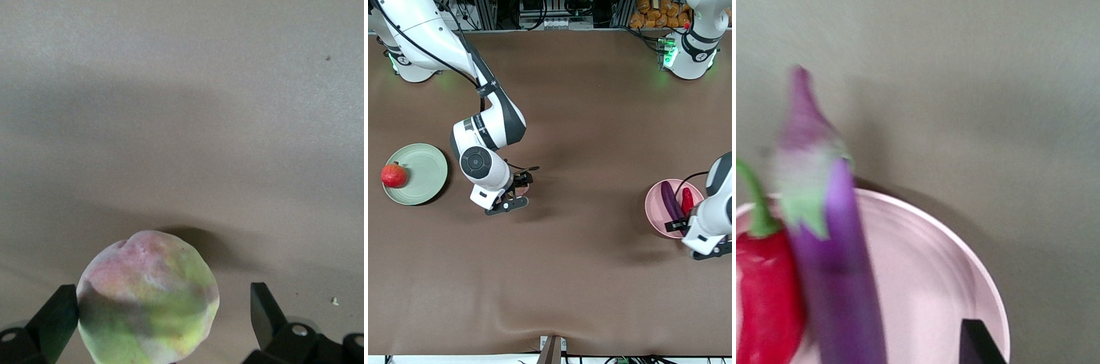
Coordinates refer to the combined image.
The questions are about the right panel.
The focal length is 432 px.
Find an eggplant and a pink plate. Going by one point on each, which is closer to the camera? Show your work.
Eggplant: at (840, 310), depth ≈ 21.0 cm
Pink plate: at (936, 286), depth ≈ 24.9 cm
Compare the depths: 21.0 < 24.9
Closer to the camera: eggplant
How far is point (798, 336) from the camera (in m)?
0.247
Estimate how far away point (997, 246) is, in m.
0.249
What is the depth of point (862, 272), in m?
0.209
